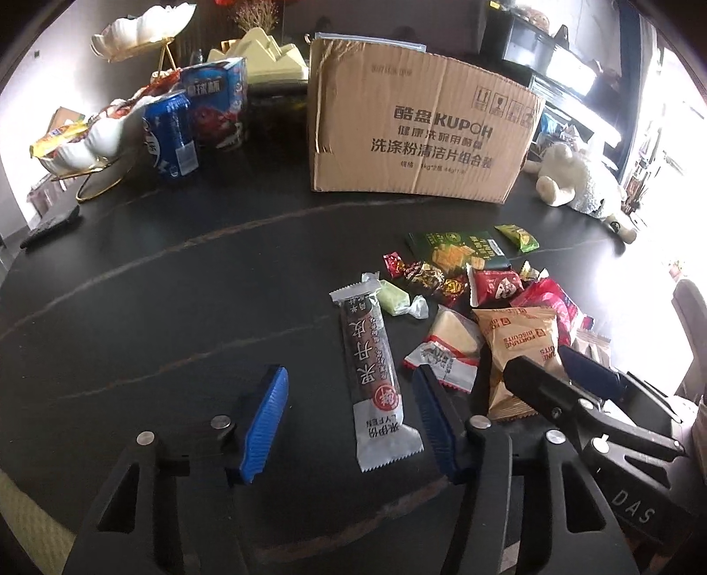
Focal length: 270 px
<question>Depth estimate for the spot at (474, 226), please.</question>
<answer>25.1 centimetres</answer>
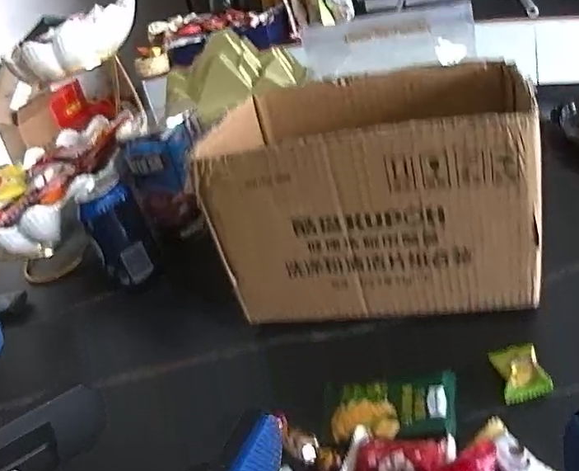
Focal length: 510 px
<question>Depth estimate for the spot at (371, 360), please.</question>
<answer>35.4 centimetres</answer>
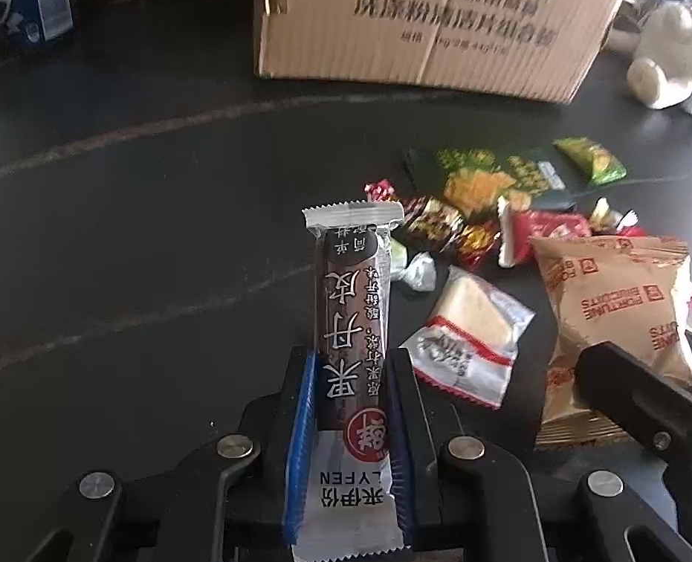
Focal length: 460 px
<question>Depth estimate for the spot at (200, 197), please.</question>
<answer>19.8 centimetres</answer>
